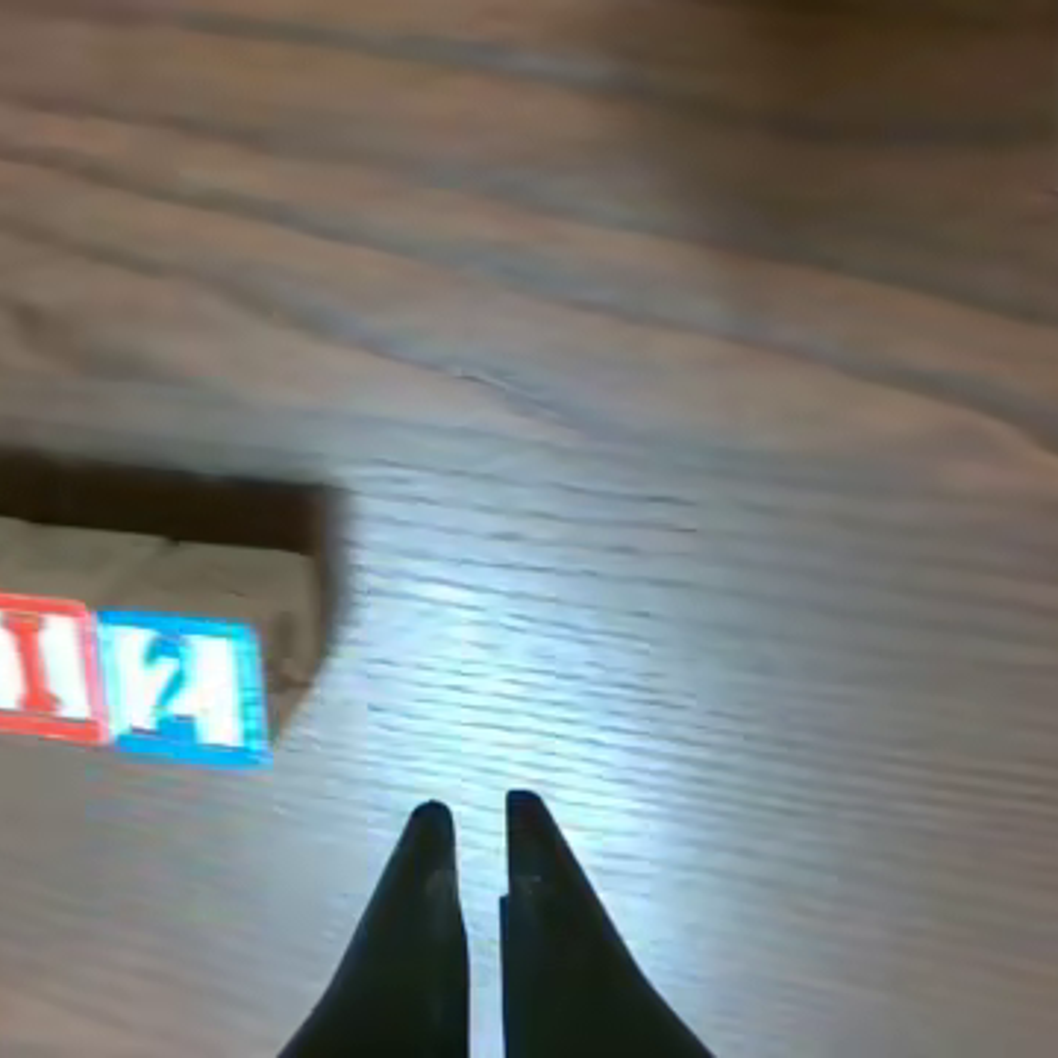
Query: After trading the spots of the red-edged block located at (x=27, y=633) and the wooden block located at (x=210, y=636), which way would the wooden block located at (x=210, y=636) have moved in the picture, left or right?
Result: Left.
Query: If the left and right halves of the photo were swapped, would the wooden block located at (x=210, y=636) end up in the left half?
Result: No.
